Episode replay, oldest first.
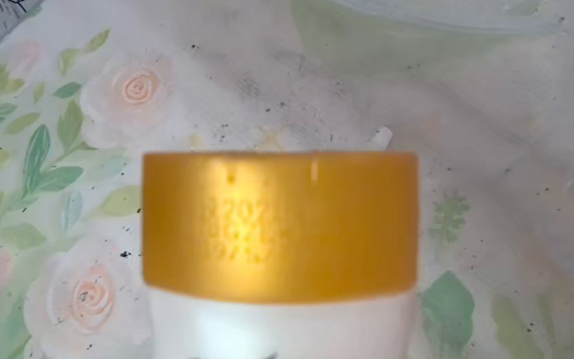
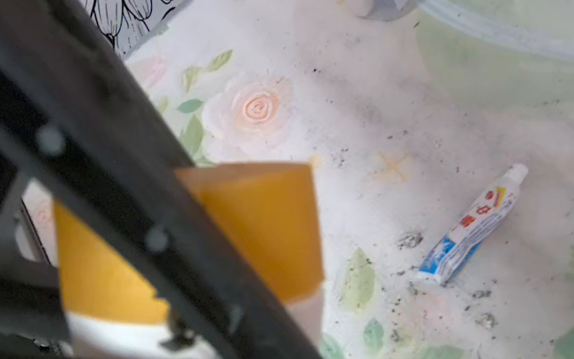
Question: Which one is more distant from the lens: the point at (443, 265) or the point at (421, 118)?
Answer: the point at (421, 118)

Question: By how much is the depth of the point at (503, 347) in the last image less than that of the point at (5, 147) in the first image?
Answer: 141 millimeters

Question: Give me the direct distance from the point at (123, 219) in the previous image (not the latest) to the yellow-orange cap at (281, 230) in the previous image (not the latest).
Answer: 314 millimeters

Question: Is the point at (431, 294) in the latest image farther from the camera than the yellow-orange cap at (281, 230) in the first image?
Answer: yes

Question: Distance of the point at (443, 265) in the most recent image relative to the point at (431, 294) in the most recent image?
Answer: 19 millimeters

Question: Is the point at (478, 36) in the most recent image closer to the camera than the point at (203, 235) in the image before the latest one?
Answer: no

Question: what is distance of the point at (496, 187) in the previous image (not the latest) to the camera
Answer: 294 millimeters

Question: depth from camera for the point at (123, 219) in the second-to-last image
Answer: 347 millimeters

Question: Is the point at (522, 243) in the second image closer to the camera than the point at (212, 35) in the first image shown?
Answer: yes

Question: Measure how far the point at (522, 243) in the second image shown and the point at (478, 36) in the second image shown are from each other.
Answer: 162 millimeters

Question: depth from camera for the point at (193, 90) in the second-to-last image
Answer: 385 millimeters

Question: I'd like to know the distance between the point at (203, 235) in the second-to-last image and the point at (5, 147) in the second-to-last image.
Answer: 422 millimeters

